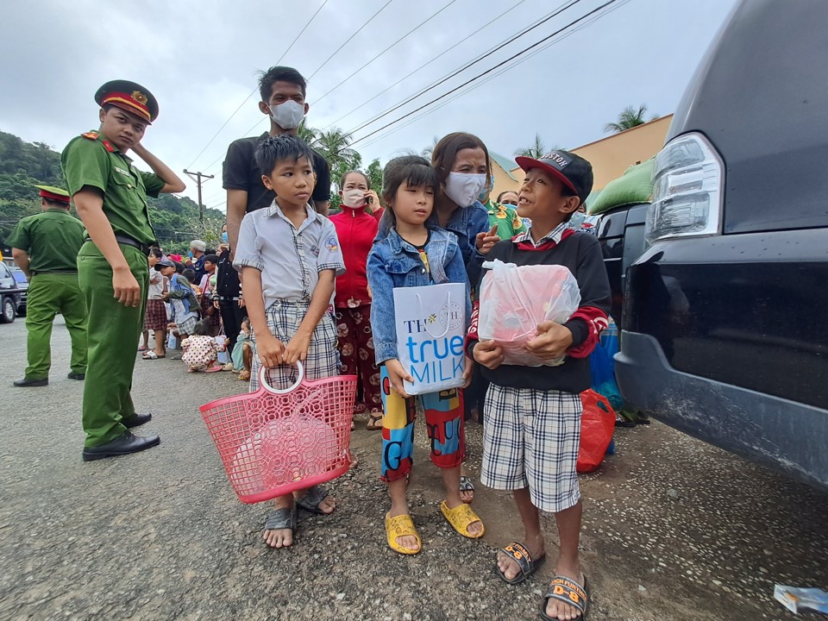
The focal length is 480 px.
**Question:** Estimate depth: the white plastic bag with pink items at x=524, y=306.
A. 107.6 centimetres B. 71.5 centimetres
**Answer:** A.

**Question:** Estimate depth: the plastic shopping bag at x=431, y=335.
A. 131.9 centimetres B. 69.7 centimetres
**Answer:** A.

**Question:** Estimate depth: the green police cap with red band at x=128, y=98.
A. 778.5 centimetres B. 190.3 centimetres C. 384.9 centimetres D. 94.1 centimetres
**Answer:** B.

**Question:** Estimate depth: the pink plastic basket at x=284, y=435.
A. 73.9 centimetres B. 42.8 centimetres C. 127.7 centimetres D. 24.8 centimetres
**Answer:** C.

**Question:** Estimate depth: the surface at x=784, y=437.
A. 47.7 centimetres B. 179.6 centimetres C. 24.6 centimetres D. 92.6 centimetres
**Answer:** D.

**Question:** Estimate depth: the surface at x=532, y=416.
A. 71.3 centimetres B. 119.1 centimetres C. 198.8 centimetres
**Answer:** B.

